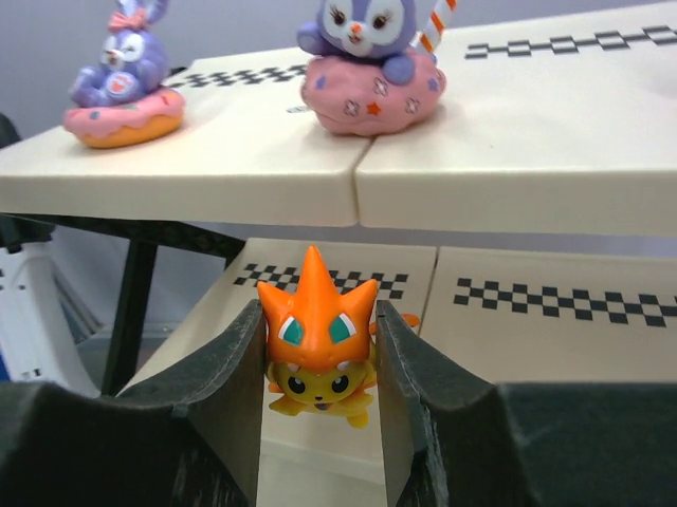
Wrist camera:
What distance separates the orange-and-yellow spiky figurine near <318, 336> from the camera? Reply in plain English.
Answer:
Along the camera's viewing axis, the orange-and-yellow spiky figurine near <318, 336> is 12.6 cm out.
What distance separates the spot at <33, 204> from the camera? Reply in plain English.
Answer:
Along the camera's viewing axis, the spot at <33, 204> is 20.8 cm out.
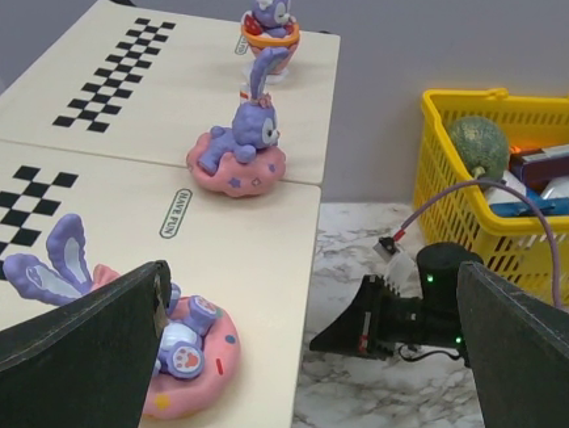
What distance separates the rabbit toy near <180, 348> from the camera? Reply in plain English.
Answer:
Along the camera's viewing axis, the rabbit toy near <180, 348> is 22.6 cm out.
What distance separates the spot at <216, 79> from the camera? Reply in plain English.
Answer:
Along the camera's viewing axis, the spot at <216, 79> is 45.0 cm out.
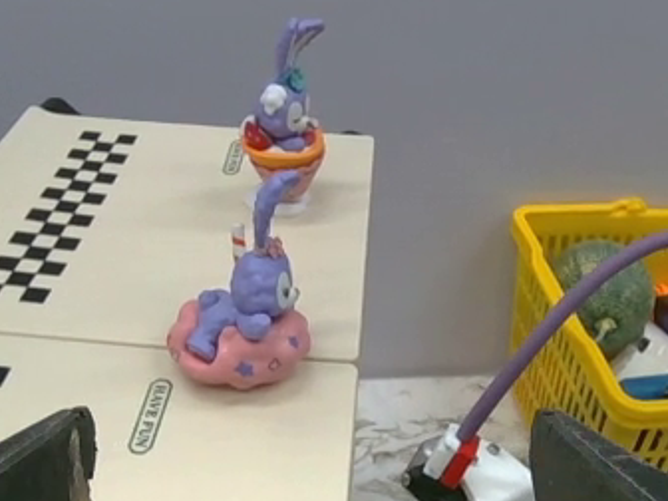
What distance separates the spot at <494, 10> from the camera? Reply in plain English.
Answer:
Along the camera's viewing axis, the spot at <494, 10> is 74.7 cm out.
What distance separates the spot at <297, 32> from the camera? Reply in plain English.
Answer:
Along the camera's viewing axis, the spot at <297, 32> is 42.1 cm out.
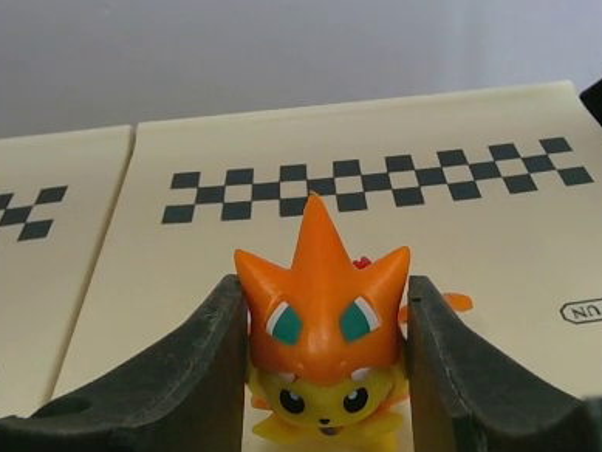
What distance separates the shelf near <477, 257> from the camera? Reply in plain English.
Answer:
Along the camera's viewing axis, the shelf near <477, 257> is 22.4 cm out.
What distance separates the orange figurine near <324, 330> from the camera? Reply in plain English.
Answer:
Along the camera's viewing axis, the orange figurine near <324, 330> is 12.5 cm out.
